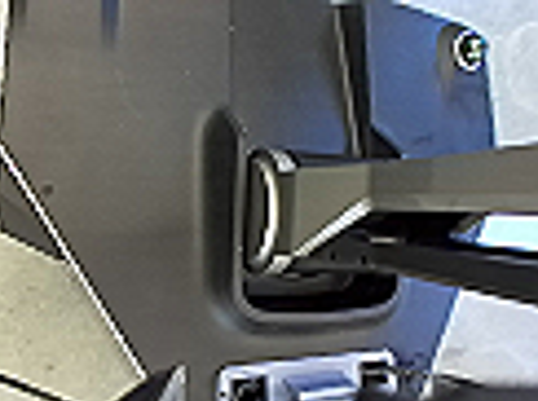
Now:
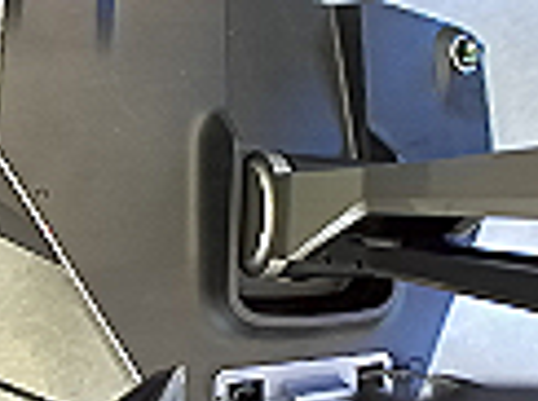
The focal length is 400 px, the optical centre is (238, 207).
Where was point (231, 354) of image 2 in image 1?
[235, 350]
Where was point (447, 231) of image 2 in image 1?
[452, 227]
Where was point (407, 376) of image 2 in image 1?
[411, 373]
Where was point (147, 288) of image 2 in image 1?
[152, 284]
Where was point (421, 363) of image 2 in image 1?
[425, 359]
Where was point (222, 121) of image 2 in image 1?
[227, 118]
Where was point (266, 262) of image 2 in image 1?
[271, 258]
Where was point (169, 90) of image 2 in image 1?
[173, 87]
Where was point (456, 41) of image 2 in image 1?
[460, 37]
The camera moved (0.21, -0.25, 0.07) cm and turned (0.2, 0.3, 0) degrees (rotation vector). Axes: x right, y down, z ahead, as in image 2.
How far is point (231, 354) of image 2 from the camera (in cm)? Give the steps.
Match in image 1: (235, 350)
Lens distortion: small
Corrected for the turn = (235, 350) rotated by (-0.2, -0.3, 0) degrees = (233, 352)
Disparity in x = 233 - 231 = 2 px, too small to triangulate
Depth ≈ 40.9 cm
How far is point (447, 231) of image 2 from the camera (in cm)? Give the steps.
Match in image 1: (452, 227)
Lens distortion: small
Corrected for the turn = (452, 227) rotated by (-0.2, -0.3, 0) degrees = (449, 228)
Disparity in y = 228 - 231 = -3 px, too small to triangulate
Depth ≈ 28.7 cm
